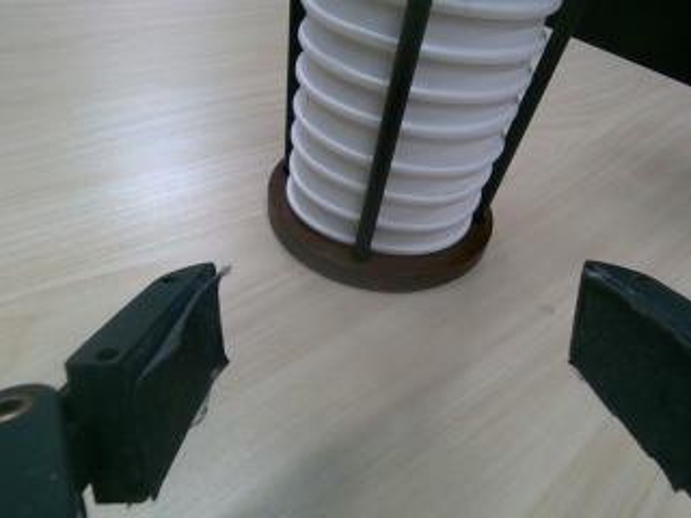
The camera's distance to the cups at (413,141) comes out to 16 cm.
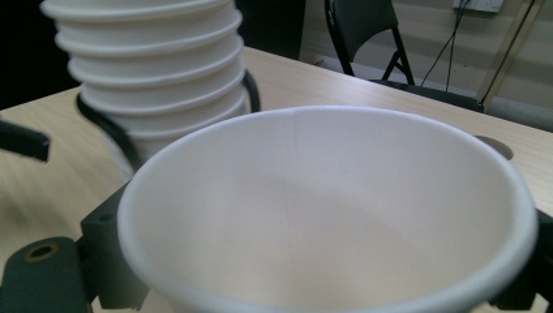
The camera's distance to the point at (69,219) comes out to 25 cm.
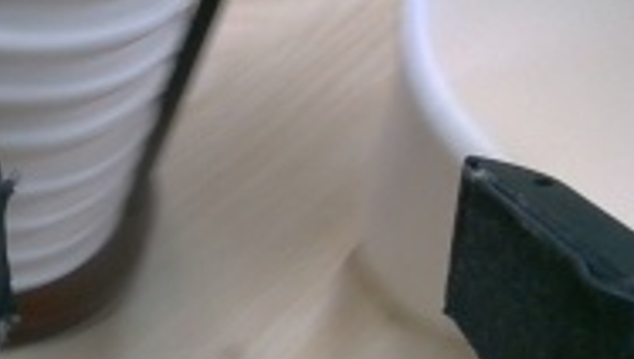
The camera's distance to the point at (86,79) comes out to 13 cm.
